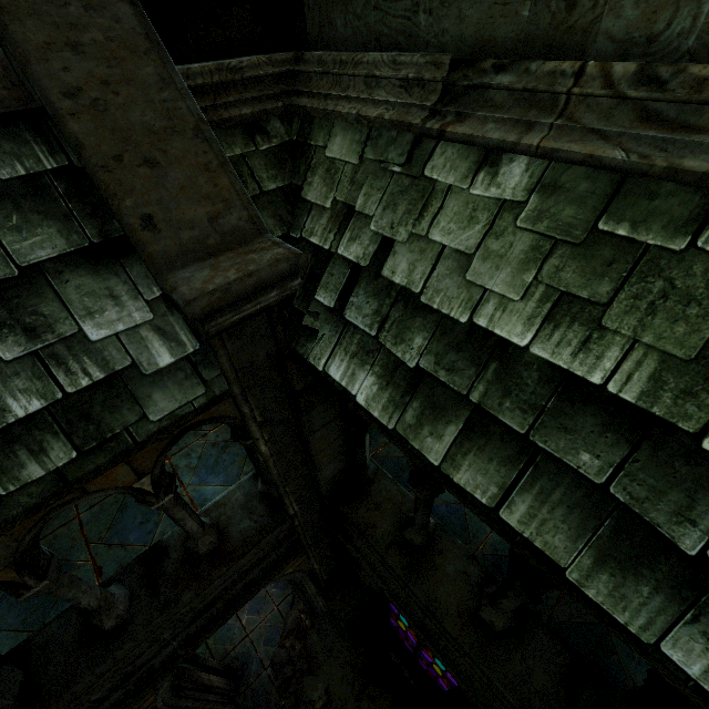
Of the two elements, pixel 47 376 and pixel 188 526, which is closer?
pixel 47 376

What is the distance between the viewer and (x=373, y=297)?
2.34m

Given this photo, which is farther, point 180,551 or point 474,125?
point 180,551

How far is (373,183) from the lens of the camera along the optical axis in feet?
7.97

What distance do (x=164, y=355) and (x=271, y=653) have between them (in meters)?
8.90

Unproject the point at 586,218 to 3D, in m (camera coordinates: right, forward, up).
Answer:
(1.07, 1.64, 0.63)

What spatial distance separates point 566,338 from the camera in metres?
1.65

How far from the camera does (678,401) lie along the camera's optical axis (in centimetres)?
140

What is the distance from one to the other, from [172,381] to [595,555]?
2.53 metres

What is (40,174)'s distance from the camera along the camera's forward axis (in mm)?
2164

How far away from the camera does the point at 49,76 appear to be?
173cm

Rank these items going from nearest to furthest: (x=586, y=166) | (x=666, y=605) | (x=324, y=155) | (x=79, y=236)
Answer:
1. (x=666, y=605)
2. (x=586, y=166)
3. (x=79, y=236)
4. (x=324, y=155)

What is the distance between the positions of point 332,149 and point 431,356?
5.86 ft

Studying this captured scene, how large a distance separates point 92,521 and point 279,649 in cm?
560

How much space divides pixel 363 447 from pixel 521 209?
2.86 meters

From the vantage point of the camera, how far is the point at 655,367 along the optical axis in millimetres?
1451

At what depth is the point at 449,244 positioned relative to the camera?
205 cm

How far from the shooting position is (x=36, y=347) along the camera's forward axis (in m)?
2.09

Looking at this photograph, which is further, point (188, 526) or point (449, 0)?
point (188, 526)

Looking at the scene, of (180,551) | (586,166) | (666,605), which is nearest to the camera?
(666,605)

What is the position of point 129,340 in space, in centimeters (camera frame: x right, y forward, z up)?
(-147, 231, 9)

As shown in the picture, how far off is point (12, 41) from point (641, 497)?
348cm

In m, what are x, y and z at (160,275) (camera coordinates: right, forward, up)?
(-1.02, 1.87, 0.42)
